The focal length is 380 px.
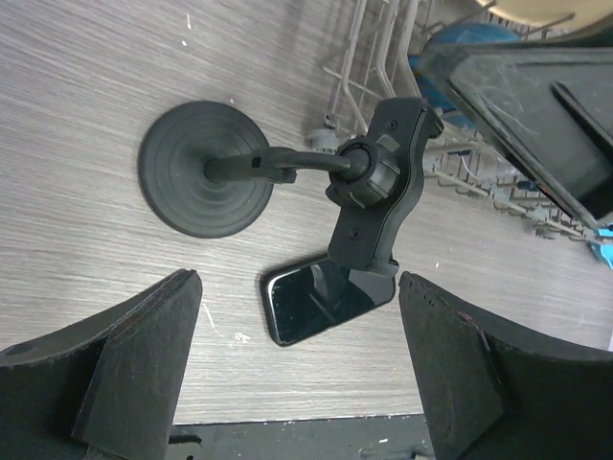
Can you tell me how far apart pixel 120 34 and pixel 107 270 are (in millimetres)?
177

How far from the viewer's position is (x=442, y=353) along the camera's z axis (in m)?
0.103

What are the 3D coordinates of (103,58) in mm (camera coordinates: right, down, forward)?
(-148, -126, 271)

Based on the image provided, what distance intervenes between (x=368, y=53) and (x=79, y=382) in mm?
388

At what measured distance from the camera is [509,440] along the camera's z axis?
7.4 centimetres

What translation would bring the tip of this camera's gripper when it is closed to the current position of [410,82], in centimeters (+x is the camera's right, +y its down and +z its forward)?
(6.2, -10.3, 6.4)

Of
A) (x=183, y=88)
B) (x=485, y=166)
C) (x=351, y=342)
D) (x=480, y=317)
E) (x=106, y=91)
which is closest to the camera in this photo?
(x=480, y=317)

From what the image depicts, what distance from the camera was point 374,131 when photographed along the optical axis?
16.5cm

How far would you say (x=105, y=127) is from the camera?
27.6 cm

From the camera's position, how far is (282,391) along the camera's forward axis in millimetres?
376

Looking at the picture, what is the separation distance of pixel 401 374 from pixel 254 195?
29.0cm

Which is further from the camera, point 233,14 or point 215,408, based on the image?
point 215,408

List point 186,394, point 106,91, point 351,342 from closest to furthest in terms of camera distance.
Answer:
point 106,91, point 186,394, point 351,342

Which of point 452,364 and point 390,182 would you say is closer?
point 452,364

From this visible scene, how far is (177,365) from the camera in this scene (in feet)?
0.397

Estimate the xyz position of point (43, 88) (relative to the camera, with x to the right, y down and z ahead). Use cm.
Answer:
(-18.2, -9.9, 25.6)

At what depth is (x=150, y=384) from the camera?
9.9cm

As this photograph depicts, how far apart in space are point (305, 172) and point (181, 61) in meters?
0.141

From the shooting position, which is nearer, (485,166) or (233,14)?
(233,14)

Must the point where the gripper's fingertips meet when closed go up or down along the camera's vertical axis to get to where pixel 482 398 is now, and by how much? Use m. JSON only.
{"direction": "down", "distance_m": 0.018}

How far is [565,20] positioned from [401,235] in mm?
259

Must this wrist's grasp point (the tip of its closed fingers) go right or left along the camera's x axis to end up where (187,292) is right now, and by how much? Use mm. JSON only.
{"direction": "left", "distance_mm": 38}

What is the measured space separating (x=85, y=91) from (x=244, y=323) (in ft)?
0.742

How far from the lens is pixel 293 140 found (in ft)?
1.150

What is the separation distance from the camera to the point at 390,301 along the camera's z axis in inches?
16.47

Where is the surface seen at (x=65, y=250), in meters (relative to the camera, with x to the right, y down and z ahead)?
(-0.177, 0.014, 0.273)

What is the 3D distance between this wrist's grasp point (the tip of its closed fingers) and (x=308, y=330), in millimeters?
233
